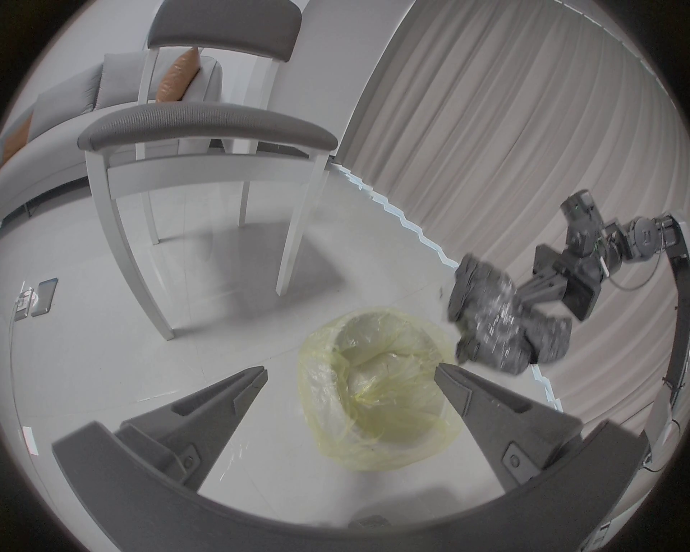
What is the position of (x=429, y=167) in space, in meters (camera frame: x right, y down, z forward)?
(0.645, -0.854, 1.260)

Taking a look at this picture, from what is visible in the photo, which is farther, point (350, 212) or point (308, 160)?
point (350, 212)

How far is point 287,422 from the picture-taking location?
0.329 m

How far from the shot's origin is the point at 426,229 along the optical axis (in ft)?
4.467

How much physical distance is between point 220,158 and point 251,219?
2.002 ft

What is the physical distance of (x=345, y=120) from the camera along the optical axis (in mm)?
1598

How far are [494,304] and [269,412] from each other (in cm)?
44.5

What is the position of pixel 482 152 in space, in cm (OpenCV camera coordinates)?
(89.2, -81.4, 91.2)

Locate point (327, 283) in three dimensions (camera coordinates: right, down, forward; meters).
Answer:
(-0.069, 0.022, 0.660)

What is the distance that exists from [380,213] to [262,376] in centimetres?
144.2

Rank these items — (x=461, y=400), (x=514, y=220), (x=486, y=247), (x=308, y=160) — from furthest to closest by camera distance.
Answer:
1. (x=486, y=247)
2. (x=514, y=220)
3. (x=308, y=160)
4. (x=461, y=400)

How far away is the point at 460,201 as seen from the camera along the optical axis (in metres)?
1.130

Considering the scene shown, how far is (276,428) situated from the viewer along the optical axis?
0.311 metres

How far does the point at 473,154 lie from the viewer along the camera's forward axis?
98.8 centimetres

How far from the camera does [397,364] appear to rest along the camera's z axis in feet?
1.194

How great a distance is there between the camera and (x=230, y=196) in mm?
790

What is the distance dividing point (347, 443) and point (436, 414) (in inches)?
6.00

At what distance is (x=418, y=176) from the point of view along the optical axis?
1332 millimetres

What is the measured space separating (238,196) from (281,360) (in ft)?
2.681

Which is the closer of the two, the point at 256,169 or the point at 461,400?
the point at 461,400

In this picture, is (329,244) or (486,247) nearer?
(329,244)

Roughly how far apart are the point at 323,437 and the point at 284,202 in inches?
40.05

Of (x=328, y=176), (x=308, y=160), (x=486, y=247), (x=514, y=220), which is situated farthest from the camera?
(x=328, y=176)
